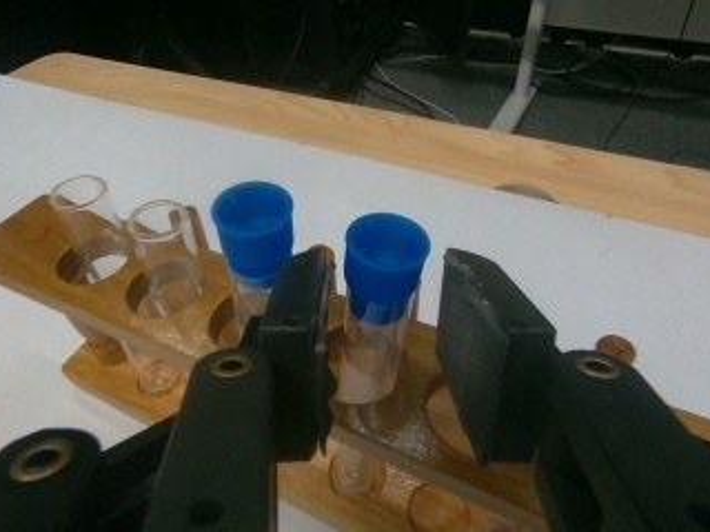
the blue cap at (x=387, y=240)_width = 1.2 cm
the blue cap at (x=387, y=240) overall length = 1.9 cm
